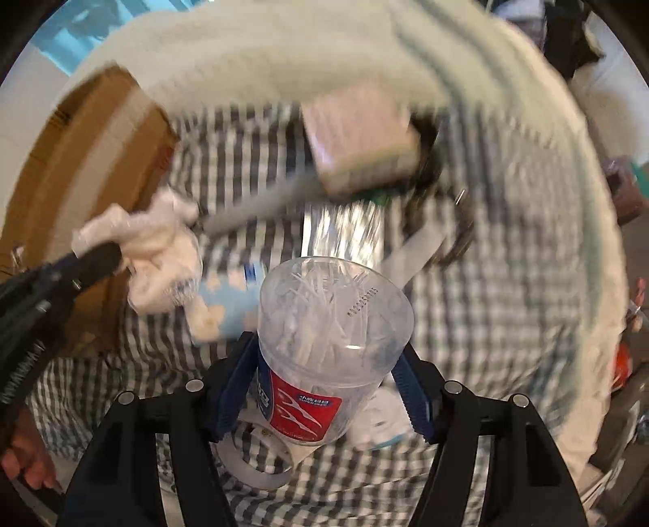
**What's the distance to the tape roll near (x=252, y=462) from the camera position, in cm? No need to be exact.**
Roughly 18 cm

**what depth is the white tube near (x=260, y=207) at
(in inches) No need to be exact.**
Roughly 9 in

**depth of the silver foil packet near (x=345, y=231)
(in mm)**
Roughly 220 mm

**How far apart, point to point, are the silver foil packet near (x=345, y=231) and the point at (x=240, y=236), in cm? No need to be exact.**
Roughly 10 cm

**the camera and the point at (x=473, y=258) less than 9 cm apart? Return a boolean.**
False

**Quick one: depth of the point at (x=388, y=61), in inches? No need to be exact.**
Roughly 10 in

